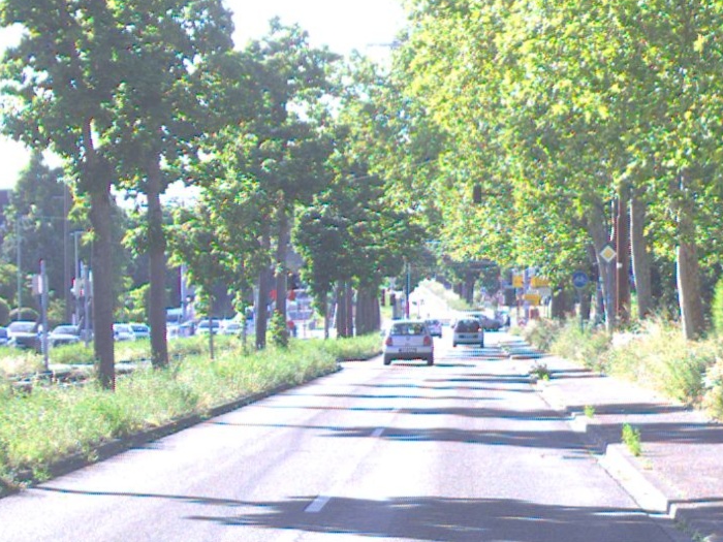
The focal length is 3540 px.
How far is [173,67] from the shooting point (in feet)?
168

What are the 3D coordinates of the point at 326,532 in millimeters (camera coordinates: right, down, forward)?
(-228, 1735, 23632)

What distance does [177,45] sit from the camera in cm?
5268

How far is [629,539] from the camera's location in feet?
75.5

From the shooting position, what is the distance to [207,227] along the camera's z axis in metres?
64.0

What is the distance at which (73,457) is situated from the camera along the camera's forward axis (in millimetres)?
33191

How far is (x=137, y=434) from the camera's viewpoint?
38893 mm

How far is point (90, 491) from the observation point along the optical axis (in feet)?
96.0

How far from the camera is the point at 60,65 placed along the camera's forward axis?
51929 millimetres

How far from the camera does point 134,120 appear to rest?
175 ft
